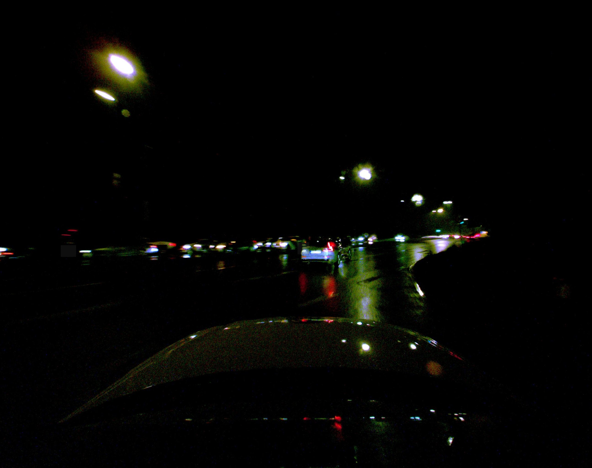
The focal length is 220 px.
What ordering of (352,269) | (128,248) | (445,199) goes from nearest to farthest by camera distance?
(352,269), (445,199), (128,248)

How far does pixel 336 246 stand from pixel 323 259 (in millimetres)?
1224

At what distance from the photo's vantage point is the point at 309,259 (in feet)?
32.7

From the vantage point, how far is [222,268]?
10.3 metres

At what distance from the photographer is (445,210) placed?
675 inches

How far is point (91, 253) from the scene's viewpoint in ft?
54.6

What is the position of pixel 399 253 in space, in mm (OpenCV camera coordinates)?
(7597, 1560, 16992)

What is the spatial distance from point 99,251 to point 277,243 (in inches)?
560

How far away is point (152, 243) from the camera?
19802mm

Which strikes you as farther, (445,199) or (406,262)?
(445,199)

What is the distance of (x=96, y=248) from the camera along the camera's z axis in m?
16.9

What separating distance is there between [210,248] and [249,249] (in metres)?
3.21

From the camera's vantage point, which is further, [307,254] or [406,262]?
[406,262]

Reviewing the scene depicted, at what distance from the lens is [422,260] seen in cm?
1055

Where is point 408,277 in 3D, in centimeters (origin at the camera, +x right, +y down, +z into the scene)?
(376, 155, 771)

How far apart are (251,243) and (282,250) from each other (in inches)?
112

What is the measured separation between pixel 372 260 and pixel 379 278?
5.38 metres

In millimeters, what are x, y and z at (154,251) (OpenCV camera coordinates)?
(-13034, 1666, 19837)

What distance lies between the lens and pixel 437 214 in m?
17.4

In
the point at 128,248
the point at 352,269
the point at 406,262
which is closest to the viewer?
the point at 352,269

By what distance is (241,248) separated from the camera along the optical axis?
1875cm

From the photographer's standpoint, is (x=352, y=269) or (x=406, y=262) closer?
(x=352, y=269)

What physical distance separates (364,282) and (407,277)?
198 centimetres
